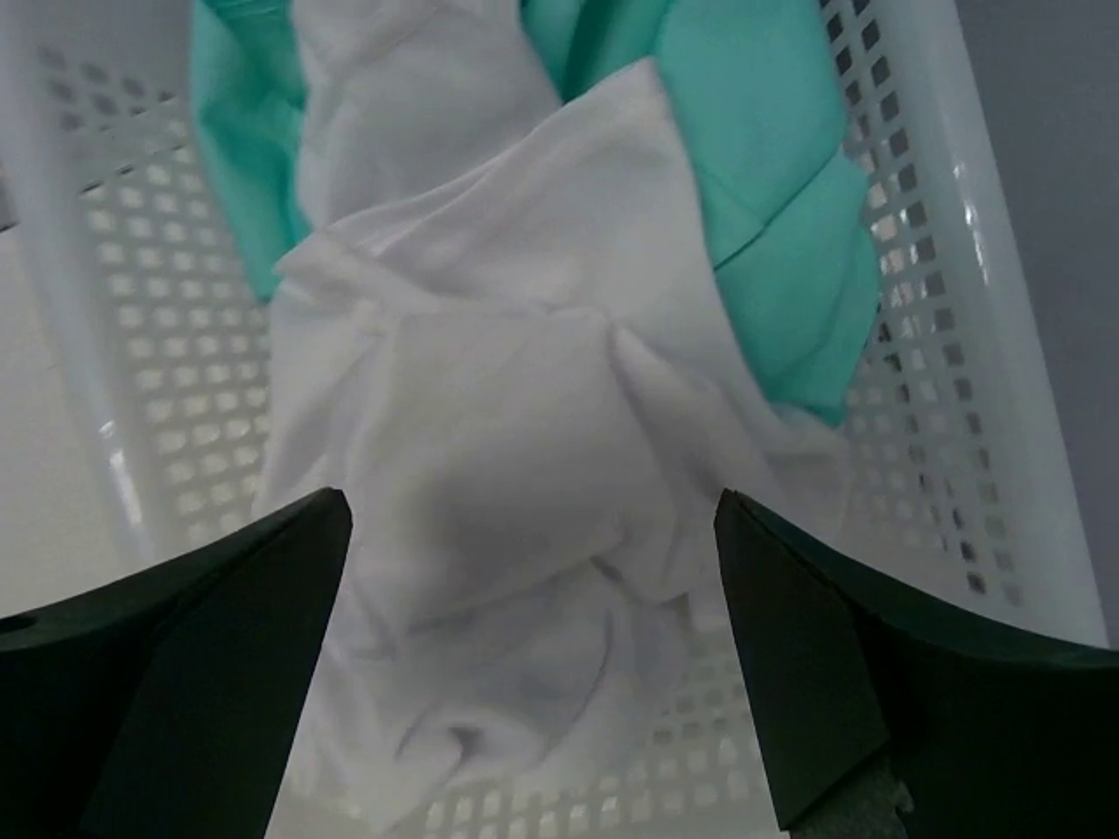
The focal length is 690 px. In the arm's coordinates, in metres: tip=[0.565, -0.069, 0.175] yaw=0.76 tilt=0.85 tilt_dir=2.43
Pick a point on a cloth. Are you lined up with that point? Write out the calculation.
Cloth: pixel (247, 77)
Spot straight below the gripper: (558, 480)
Gap right in the picture ≈ -0.122 m
Gap up in the picture ≈ 0.143 m
Picture right, in the arm's axes = (cos(yaw), sin(yaw)) = (cos(0.76), sin(0.76)) = (0.725, 0.689)
Picture up, in the arm's axes = (-sin(yaw), cos(yaw)) = (-0.689, 0.725)
Move = gap right · picture right + gap up · picture up = -0.122 · (0.725, 0.689) + 0.143 · (-0.689, 0.725) = (-0.187, 0.020) m
Goal = tip + move = (0.565, -0.069) + (-0.187, 0.020) = (0.378, -0.049) m
Distance to move = √((-0.187)² + 0.020²) = 0.188 m
Lined up (within 0.02 m)? 0.188 ≥ 0.02, so no
